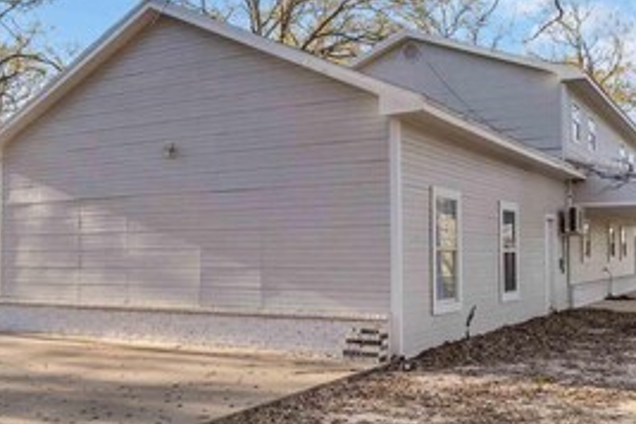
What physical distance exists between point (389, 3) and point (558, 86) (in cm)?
851

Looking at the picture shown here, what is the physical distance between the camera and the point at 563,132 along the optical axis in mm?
15343

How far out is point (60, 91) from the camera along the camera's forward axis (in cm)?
1199

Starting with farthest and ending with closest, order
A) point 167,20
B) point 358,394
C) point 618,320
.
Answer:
point 618,320 > point 167,20 > point 358,394

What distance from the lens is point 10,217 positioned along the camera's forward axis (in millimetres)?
12878

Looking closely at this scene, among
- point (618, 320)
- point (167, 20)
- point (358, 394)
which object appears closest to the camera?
point (358, 394)

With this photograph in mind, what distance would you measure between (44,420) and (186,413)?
3.80 ft

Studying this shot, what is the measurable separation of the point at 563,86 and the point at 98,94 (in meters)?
8.90

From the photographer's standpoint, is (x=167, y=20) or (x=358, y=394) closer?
(x=358, y=394)

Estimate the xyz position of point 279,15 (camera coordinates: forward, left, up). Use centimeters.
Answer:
(2320, 115, 592)

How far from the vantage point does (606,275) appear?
20.5 m

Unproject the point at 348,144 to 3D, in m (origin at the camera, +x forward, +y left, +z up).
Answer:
(9.57, -0.37, 0.84)

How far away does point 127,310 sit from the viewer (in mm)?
11363

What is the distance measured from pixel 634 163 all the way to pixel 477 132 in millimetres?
16231

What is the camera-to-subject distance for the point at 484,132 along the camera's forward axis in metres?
10.8

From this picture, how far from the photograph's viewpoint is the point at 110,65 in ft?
38.1

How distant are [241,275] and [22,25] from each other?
68.3 feet

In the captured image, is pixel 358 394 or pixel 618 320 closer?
pixel 358 394

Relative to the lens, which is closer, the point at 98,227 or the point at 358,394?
the point at 358,394

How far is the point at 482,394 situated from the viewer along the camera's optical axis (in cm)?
782

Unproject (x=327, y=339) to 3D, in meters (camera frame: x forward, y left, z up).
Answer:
(9.75, -0.11, -1.52)

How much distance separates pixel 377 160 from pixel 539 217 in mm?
6616

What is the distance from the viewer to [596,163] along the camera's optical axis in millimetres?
18317
